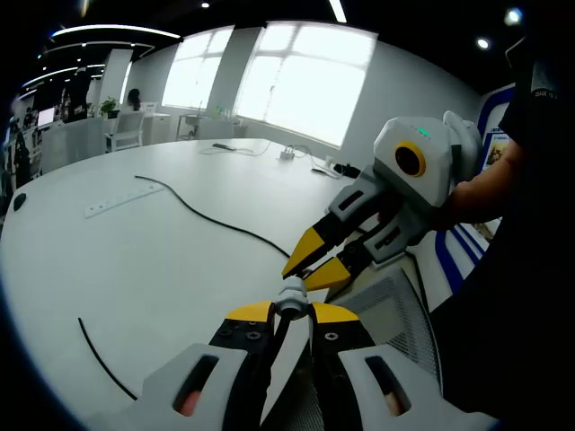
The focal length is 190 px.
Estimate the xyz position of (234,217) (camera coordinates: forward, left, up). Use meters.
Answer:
(0.519, 0.160, 0.000)

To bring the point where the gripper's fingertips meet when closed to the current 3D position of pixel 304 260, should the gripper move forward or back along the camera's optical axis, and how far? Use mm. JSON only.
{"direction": "forward", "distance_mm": 42}

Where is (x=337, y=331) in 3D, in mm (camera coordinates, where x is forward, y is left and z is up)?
(73, -21, -52)

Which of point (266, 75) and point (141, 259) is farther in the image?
point (266, 75)

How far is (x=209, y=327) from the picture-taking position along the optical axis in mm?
236

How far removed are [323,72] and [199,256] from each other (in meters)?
2.75

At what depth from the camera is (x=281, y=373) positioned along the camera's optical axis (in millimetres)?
203

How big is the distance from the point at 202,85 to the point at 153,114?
1108 mm

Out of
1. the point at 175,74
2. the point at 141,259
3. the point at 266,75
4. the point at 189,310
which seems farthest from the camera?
the point at 175,74

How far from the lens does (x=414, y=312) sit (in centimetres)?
18.2

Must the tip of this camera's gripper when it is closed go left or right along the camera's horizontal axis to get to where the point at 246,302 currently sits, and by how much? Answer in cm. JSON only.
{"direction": "left", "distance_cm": 8.1}

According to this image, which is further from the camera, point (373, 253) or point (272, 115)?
point (272, 115)

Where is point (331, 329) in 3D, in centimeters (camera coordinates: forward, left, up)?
(7.6, -1.9, -5.1)

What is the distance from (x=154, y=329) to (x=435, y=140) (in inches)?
14.98

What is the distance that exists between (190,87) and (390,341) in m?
4.51

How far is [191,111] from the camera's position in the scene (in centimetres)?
301.0

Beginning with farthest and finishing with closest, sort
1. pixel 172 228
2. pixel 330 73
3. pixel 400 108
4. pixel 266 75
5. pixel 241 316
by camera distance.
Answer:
pixel 266 75
pixel 330 73
pixel 400 108
pixel 172 228
pixel 241 316

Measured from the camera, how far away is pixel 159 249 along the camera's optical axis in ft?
1.06

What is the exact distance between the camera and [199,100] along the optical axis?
113.44 inches

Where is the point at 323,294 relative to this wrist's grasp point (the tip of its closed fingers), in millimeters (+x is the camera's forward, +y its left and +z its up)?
(255, -65, -101)

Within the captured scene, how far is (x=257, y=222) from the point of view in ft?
1.76

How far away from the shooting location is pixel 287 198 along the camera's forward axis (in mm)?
749

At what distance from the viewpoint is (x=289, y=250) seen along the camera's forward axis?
466mm

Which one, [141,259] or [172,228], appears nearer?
[141,259]

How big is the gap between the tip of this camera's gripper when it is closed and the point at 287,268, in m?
0.05

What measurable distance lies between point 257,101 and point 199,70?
1794 mm

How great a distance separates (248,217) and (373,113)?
227.1 centimetres
